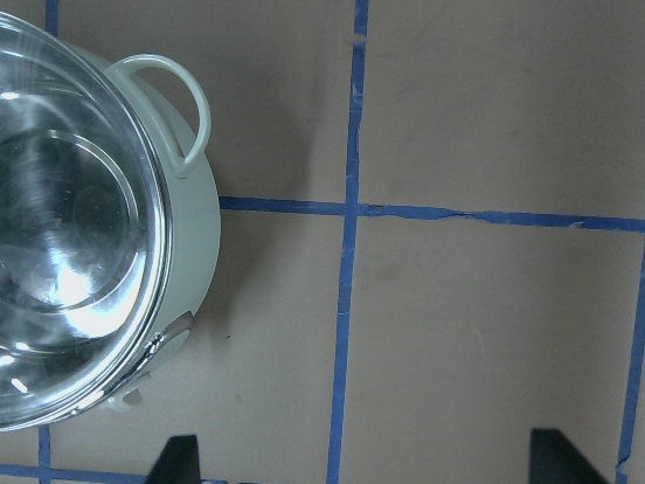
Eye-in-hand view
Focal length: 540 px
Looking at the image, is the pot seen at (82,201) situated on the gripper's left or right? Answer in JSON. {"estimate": "left"}
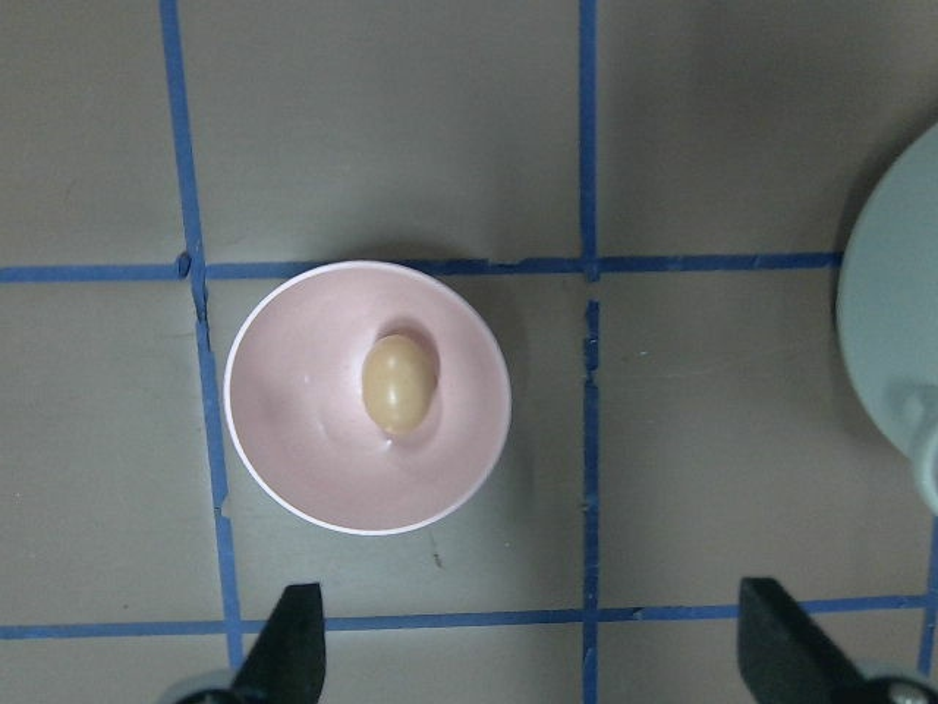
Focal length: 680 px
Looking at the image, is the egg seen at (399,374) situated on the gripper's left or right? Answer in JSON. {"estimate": "left"}
